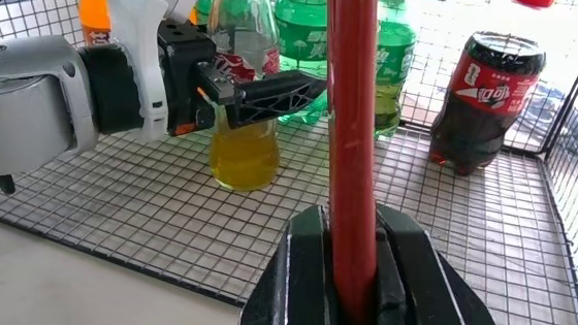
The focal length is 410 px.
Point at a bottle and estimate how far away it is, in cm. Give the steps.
Position in the image: (500, 66)
Opposite edges: (462, 56), (531, 89)
Size in pixels = sqrt((531 - 462)**2 + (89 - 56)**2) = 76 px
True size ~ 5.6 cm
Depth = focal length * true size / size in pixels = 410 * 5.6 / 76 = 30.2 cm
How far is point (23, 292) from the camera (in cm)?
22.4
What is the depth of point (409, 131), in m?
0.40
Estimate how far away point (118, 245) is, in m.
0.25
